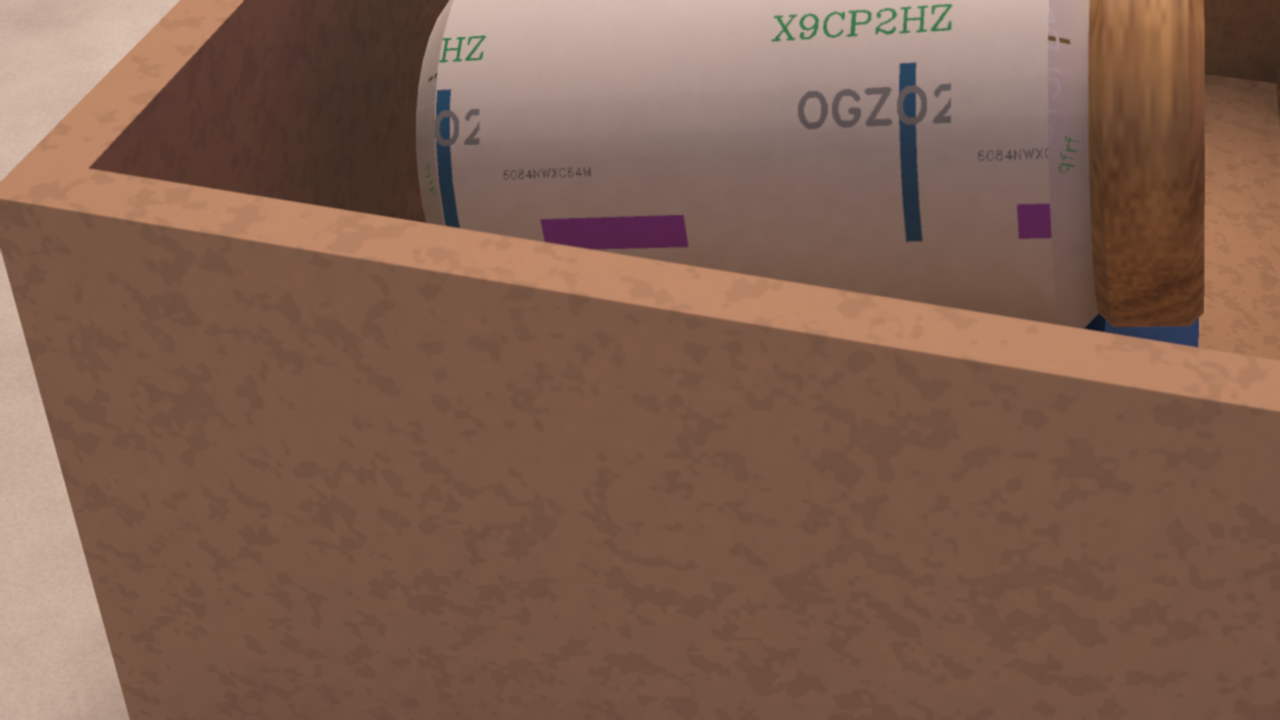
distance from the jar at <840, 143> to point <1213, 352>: 7 centimetres
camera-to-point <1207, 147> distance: 44 centimetres
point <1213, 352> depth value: 19 centimetres
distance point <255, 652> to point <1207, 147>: 29 centimetres
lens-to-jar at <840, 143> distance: 24 centimetres
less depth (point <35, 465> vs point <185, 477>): point <185, 477>
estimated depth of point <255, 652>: 25 centimetres
